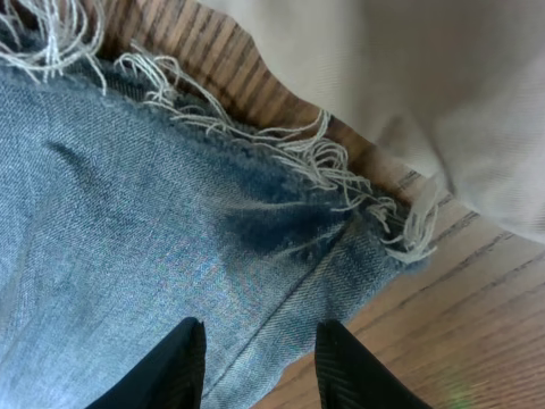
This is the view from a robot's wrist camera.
Which one is more distant from the lens: pixel x=467, y=188 or pixel x=311, y=263?
Answer:
pixel x=311, y=263
Can you tell how far pixel x=371, y=361 is from the camera?
Answer:
approx. 6.9cm
Next: pixel x=235, y=337 or pixel x=428, y=201, which is closer to the camera?
Answer:
pixel x=428, y=201
